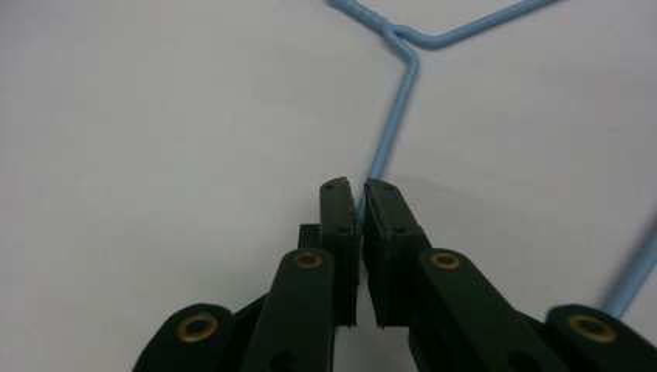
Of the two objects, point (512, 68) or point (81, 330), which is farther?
point (512, 68)

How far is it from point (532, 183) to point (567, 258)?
26 mm

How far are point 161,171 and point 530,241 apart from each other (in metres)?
0.129

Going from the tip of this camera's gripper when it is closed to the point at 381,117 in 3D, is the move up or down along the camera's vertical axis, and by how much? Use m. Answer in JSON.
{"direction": "up", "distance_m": 0.032}

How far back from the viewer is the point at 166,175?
0.123 metres

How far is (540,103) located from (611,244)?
53 mm

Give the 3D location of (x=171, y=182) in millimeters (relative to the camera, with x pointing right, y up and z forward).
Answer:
(-57, 1, 122)

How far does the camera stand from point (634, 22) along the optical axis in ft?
0.434

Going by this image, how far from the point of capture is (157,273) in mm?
110

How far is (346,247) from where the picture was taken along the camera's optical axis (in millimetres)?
71

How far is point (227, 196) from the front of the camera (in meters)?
0.118

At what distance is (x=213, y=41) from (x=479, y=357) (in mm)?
147

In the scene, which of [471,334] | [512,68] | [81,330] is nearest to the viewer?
[471,334]

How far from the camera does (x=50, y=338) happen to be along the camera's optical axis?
0.346 feet

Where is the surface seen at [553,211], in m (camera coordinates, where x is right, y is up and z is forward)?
(0.074, -0.008, 0.109)

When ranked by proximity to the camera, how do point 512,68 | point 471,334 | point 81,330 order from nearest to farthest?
point 471,334, point 81,330, point 512,68

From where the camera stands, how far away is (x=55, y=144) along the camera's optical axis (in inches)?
5.13

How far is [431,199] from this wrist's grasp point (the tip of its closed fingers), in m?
0.026

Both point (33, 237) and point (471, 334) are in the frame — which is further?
point (33, 237)

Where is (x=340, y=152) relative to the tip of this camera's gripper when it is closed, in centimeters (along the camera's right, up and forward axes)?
(-0.4, 1.8, 0.9)

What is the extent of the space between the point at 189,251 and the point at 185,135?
0.045m

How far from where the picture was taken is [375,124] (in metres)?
0.124

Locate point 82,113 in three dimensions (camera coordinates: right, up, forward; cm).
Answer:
(-9.9, 2.9, 13.5)

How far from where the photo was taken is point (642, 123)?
0.386ft

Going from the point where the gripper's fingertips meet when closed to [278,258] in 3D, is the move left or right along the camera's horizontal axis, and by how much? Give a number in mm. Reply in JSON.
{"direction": "left", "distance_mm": 25}

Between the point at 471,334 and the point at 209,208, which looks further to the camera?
the point at 209,208

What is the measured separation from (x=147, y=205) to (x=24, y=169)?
0.177 ft
